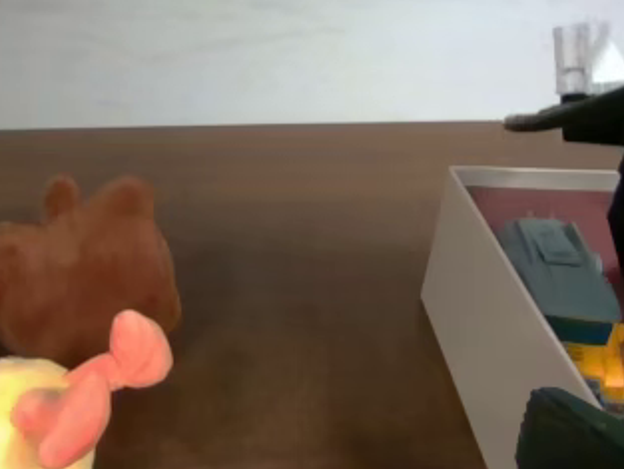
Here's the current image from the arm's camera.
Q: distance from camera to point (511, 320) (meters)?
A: 0.283 meters or so.
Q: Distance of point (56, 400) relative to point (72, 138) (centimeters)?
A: About 39.8 centimeters, straight-line.
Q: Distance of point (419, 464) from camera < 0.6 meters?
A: yes
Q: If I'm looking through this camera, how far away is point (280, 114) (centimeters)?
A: Around 62.9 centimeters.
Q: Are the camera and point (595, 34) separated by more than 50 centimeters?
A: no
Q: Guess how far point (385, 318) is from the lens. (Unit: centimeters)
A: The depth is 40.0 centimeters.
